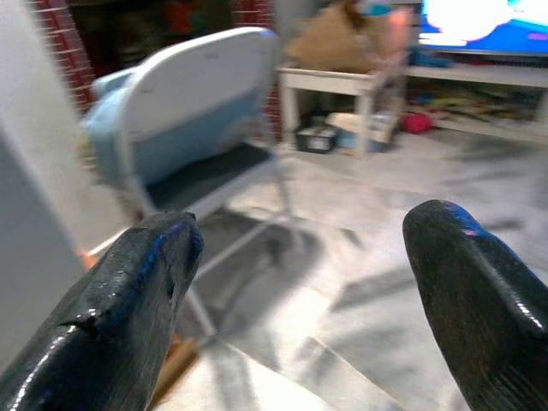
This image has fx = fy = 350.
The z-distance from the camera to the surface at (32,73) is 883 millimeters.
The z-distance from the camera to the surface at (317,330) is 951 millimeters.
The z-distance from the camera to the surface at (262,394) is 834 millimeters.
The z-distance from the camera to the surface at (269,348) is 921 millimeters.
